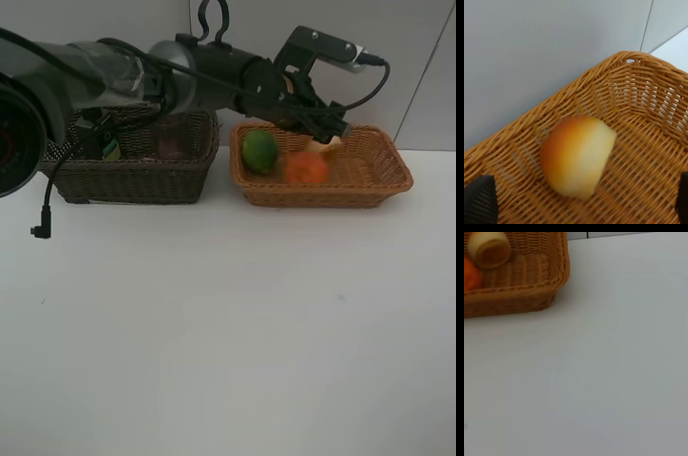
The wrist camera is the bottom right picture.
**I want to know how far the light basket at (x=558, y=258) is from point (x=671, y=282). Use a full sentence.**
The real-world distance between the light basket at (x=558, y=258) and point (x=671, y=282) is approximately 18.0 centimeters.

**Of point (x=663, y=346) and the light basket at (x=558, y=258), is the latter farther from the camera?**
yep

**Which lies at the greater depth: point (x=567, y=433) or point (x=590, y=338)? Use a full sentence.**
Seen from the camera, of point (x=567, y=433) and point (x=590, y=338) the further one is point (x=590, y=338).

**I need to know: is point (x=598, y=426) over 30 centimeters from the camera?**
yep

